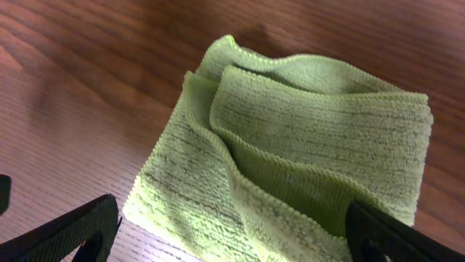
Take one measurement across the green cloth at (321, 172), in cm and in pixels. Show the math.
True size ≈ 15.4 cm
Opposite edges: (161, 135), (419, 195)
Apparent size = √((419 - 161)² + (195 - 135)²) = 265 px
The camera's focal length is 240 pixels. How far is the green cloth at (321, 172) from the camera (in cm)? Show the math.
Depth = focal length × true size / apparent size = 240 × 15.4 / 265 = 13.9 cm
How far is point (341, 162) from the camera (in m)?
0.136
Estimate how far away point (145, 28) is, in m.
0.177
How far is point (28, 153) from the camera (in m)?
0.173
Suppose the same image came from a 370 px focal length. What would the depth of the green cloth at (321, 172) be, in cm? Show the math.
Depth = focal length × true size / apparent size = 370 × 15.4 / 265 = 21.5 cm
